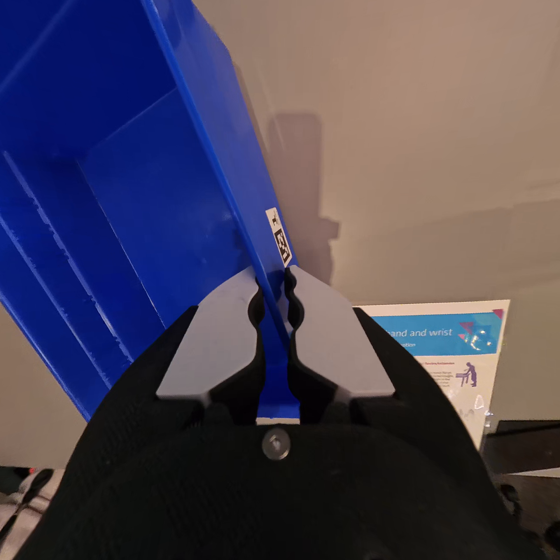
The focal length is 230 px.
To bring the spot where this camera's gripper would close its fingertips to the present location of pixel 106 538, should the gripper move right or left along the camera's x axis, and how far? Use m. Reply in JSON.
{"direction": "left", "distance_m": 0.027}

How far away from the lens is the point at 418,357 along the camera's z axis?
0.27 metres

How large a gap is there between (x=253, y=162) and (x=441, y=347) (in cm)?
27.4

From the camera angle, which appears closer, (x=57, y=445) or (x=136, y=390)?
(x=136, y=390)

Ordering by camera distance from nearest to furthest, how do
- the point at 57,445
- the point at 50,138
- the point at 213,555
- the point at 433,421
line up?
the point at 213,555 < the point at 433,421 < the point at 50,138 < the point at 57,445

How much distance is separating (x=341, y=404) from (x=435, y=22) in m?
0.29

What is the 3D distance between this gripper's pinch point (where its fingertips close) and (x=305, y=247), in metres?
0.11

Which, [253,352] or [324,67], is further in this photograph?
[324,67]

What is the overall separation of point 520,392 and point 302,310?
396 millimetres

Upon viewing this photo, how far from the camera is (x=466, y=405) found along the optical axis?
284 millimetres

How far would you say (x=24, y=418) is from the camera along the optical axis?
1.145ft

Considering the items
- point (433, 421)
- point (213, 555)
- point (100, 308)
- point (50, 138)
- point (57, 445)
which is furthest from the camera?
point (57, 445)

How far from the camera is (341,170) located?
8.69 inches

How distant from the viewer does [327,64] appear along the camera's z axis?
0.20 m

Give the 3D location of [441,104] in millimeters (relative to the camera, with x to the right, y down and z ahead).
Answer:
(137, -149, 200)

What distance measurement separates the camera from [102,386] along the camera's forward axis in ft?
0.71

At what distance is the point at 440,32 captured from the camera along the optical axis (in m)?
0.19

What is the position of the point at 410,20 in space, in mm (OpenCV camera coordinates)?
(103, -205, 185)

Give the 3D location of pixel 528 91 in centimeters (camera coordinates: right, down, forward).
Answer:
(20.3, -15.4, 19.3)

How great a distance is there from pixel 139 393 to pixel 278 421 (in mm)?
262

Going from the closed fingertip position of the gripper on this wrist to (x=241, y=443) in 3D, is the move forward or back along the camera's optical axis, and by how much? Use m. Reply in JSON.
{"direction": "back", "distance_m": 0.095}

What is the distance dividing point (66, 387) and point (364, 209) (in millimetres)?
305

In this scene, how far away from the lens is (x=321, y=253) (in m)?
0.24

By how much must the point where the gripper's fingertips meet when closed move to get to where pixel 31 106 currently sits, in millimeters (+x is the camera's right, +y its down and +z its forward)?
(-165, -111, 13)

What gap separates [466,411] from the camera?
11.30 inches

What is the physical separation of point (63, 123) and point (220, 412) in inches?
9.62

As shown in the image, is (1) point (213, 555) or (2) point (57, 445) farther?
(2) point (57, 445)
